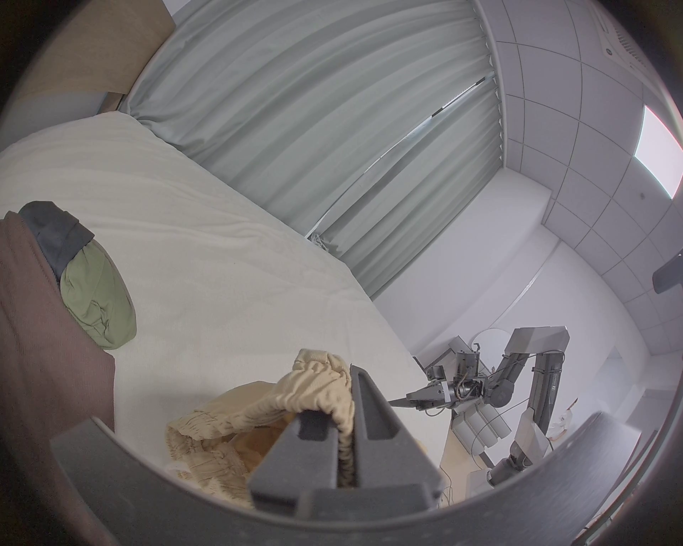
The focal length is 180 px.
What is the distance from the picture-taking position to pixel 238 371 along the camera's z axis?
0.824 feet

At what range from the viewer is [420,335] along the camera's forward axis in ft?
6.810

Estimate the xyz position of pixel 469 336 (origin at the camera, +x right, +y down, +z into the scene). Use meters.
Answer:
(1.692, 0.835, 2.062)

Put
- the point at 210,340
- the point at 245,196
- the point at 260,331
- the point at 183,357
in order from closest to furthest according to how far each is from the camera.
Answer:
1. the point at 183,357
2. the point at 210,340
3. the point at 260,331
4. the point at 245,196

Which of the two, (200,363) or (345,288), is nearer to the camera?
(200,363)

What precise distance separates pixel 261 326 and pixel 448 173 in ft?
6.599

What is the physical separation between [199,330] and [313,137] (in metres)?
1.115

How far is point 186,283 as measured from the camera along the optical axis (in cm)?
28.3

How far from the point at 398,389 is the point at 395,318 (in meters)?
1.681

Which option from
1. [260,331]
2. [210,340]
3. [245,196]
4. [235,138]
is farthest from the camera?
[245,196]

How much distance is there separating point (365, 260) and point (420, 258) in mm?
797

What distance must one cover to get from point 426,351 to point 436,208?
71.11 inches

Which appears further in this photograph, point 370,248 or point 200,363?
point 370,248

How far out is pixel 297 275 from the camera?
0.720m

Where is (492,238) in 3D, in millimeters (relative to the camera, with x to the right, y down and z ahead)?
(1870, -433, 1864)

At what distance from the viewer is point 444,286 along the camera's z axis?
6.716ft

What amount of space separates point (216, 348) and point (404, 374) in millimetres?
782

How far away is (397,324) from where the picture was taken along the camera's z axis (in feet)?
7.192

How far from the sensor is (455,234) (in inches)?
80.82

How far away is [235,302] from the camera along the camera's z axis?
0.361 metres

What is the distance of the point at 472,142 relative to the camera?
136.3 cm

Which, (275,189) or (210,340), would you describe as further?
(275,189)

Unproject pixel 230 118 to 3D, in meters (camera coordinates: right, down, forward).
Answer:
(-0.548, -0.767, 0.655)
